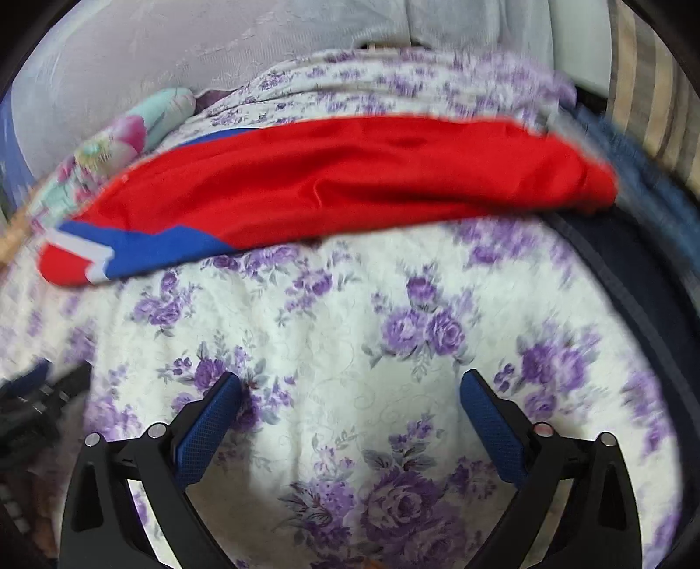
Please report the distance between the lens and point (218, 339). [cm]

12 cm

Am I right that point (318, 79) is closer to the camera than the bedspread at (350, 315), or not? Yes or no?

no

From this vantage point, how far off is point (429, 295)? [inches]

5 in

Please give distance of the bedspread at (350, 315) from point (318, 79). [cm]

53 cm

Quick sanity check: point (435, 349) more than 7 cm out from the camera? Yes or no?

yes

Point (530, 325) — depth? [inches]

4 in

